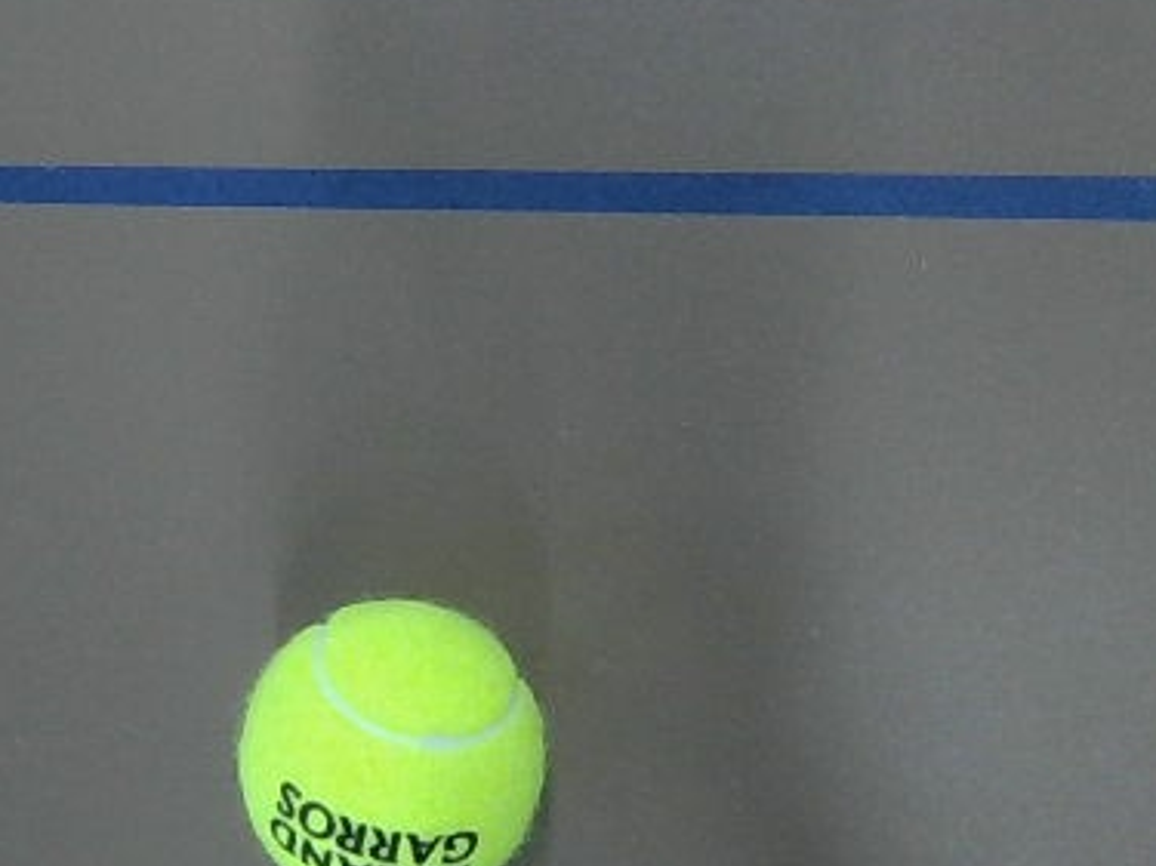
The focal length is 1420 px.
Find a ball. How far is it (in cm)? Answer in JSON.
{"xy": [389, 756], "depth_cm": 29.8}
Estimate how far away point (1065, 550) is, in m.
0.336
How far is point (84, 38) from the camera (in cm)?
37.3
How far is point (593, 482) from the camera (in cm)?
35.4
